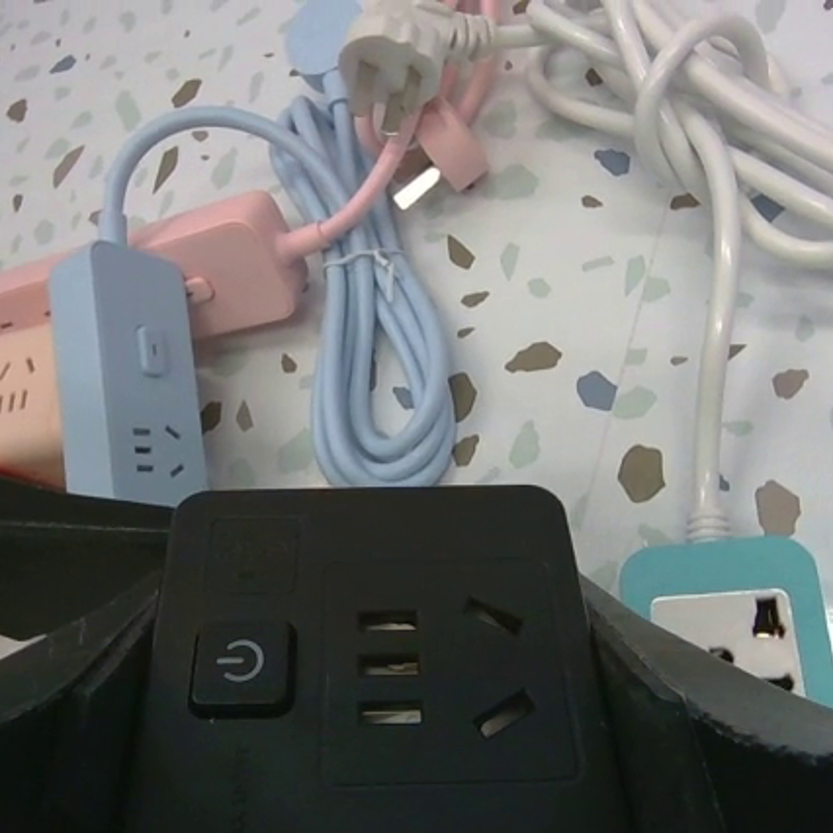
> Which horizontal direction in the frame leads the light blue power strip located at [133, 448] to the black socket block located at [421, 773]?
right
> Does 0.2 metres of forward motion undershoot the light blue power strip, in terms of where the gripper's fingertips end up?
no
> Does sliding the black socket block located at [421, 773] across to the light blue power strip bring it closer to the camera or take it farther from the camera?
farther
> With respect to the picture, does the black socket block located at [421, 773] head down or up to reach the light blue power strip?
up
